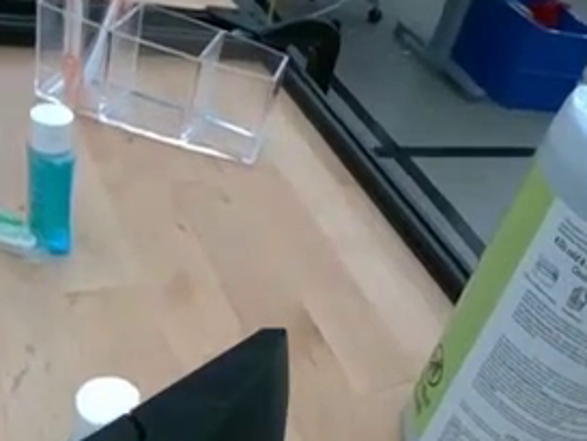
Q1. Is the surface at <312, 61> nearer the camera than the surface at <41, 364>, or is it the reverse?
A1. The surface at <41, 364>

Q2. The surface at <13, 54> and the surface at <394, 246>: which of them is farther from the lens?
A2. The surface at <13, 54>

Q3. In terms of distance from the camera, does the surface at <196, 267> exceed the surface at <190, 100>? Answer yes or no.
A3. No

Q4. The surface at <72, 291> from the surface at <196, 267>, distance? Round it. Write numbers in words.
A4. Eight centimetres

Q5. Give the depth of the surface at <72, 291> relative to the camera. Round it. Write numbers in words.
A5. Forty-two centimetres

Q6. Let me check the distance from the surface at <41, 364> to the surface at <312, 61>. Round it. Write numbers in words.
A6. Forty-nine centimetres

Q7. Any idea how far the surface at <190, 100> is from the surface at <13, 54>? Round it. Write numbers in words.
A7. Seventeen centimetres

